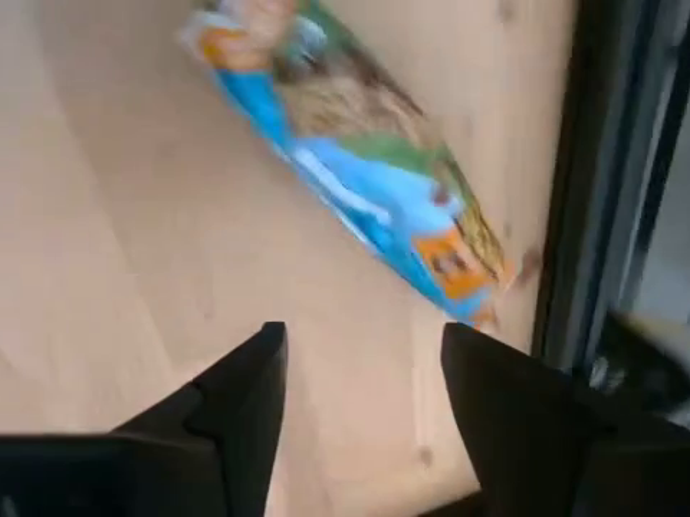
| the tan-and-blue bar near column 348, row 158 distance from lens (millimetres) | 135 |
| pixel column 235, row 219 distance from lens (millimetres) | 147 |
| the black frame rail near column 607, row 171 distance from lens (millimetres) | 170 |
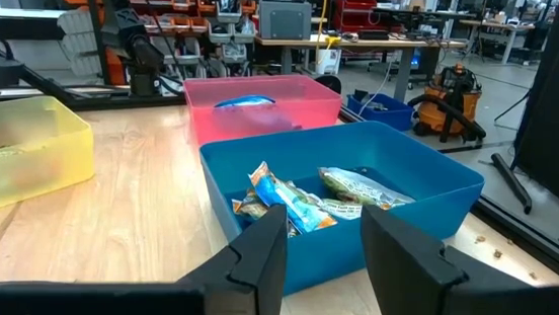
| pixel column 121, row 172 distance from lens (millimetres) | 437 |
| pixel column 459, row 135 distance from lens (millimetres) | 2316 |
| pixel column 369, row 87 distance from lens (millimetres) | 3041 |
